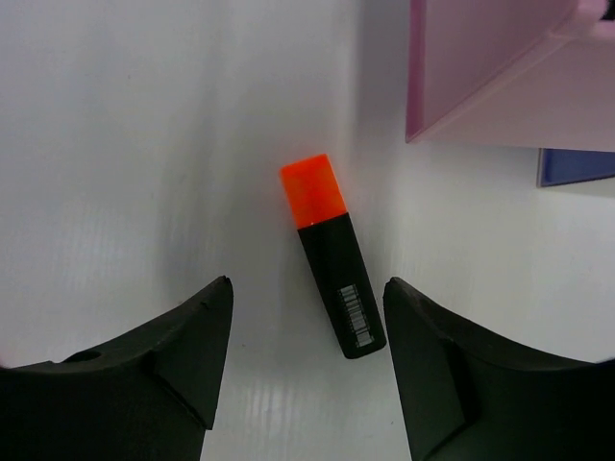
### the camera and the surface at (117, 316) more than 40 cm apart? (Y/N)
N

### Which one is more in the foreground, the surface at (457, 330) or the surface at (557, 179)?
surface at (457, 330)

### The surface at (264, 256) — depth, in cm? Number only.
19.9

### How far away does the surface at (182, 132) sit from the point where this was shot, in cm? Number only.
19.5

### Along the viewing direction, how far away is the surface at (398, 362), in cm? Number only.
12.5

